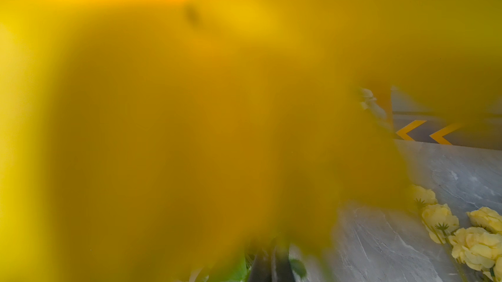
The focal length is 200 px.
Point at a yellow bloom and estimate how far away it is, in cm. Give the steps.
Location: (479, 246)
Edges: (472, 268), (487, 231)
Size in the image = √((487 - 472)² + (268 - 231)²) = 40 px
Real size ≈ 6.1 cm
Distance from the camera = focal length · real size / size in the image = 200 · 6.1 / 40 = 30.5 cm
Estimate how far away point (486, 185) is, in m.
0.411
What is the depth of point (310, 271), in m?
0.420
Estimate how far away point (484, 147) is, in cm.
48.3
